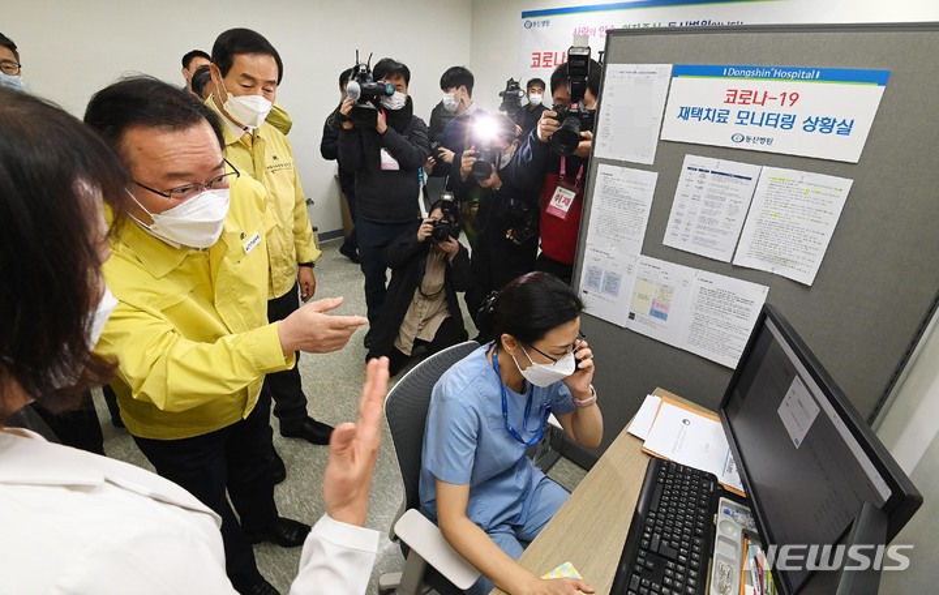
(1) need distance the white face mask at x=191, y=219 to the video camera at x=577, y=107
(Unit: millimetres) No need to be exact.
Solution: About 953mm.
(2) The video camera at x=577, y=107 is how far from the camera (millimetres)? No need to be exact.
Solution: Estimated at 1359mm.
(3) Which is at a greater distance from the camera, the paper note on desk at x=693, y=442 or the eyeglasses at x=196, y=187?
Solution: My answer is the paper note on desk.
(4) From the camera's point of view, is the white face mask at x=191, y=219 or the surface at x=767, y=123 farther away?
Solution: Looks like the surface at x=767, y=123.
